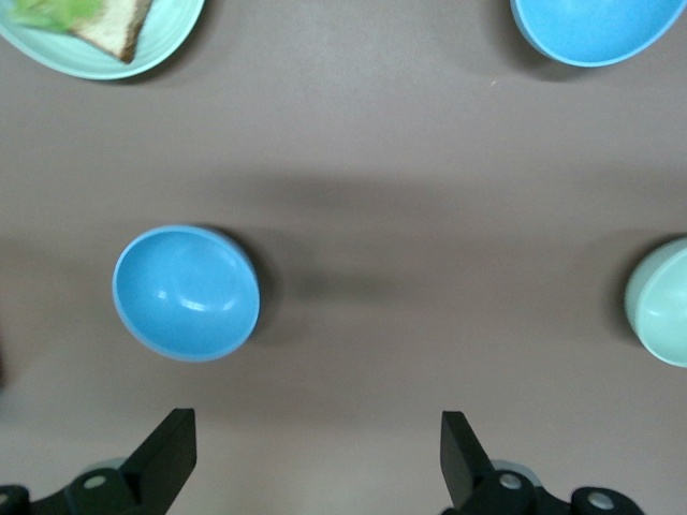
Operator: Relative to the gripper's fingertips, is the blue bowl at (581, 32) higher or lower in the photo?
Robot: In the photo, the blue bowl at (581, 32) appears higher than the gripper's fingertips.
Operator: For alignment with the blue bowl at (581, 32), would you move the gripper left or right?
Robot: I'd say right.
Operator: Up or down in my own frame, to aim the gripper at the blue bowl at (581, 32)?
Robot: Move the gripper up.
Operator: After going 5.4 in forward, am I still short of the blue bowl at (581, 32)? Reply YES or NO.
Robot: YES
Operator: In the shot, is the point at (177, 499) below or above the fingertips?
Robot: The point at (177, 499) appears below the fingertips in the shot.
